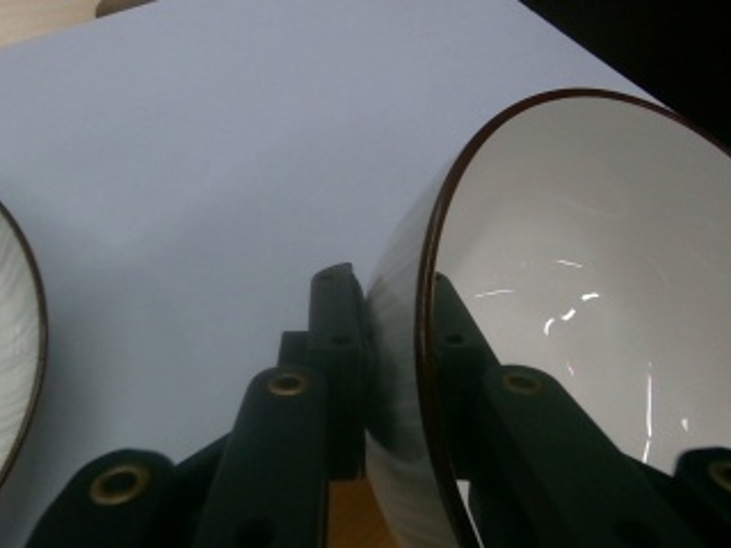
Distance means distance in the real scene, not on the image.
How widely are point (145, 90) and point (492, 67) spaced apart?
224 mm

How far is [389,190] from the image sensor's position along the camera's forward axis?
10.08 inches

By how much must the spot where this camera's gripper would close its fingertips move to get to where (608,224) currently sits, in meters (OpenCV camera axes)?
(0.060, -0.020, 0.015)

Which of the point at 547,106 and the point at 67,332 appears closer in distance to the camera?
the point at 547,106

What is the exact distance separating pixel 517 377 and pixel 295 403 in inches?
1.17

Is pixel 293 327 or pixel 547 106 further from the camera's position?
pixel 293 327

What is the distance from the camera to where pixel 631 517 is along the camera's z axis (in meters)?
0.049

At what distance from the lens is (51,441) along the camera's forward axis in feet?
0.508

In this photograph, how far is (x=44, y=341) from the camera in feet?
0.466

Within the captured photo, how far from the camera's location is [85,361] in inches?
6.71

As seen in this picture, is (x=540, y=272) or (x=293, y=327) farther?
(x=293, y=327)

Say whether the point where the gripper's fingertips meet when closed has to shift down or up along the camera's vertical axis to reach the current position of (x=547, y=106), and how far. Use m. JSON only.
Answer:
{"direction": "up", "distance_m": 0.040}

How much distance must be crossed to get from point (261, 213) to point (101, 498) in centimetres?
18.3

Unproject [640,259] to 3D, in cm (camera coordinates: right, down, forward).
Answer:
(6.9, -0.4, 13.0)

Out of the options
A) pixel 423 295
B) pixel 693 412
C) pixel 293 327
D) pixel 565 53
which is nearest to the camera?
pixel 423 295

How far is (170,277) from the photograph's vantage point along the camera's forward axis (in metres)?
0.196

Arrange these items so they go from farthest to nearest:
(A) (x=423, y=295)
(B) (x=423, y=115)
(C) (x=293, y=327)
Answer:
(B) (x=423, y=115) > (C) (x=293, y=327) > (A) (x=423, y=295)

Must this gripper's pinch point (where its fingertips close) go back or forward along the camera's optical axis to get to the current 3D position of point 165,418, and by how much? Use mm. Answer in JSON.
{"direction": "forward", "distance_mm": 56}

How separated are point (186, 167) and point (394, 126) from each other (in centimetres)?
11.9

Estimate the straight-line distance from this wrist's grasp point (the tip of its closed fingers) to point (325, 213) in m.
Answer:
0.129

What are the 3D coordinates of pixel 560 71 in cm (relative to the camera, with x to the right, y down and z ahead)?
(13.7, -14.3, 36.1)

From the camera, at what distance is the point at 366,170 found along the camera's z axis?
25.8cm

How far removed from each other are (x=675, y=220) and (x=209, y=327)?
15.5 cm

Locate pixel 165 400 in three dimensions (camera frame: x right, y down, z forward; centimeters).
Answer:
(-7.2, 4.5, 17.3)

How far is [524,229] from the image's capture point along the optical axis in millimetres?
129

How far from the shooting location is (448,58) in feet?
1.081

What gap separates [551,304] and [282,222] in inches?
5.05
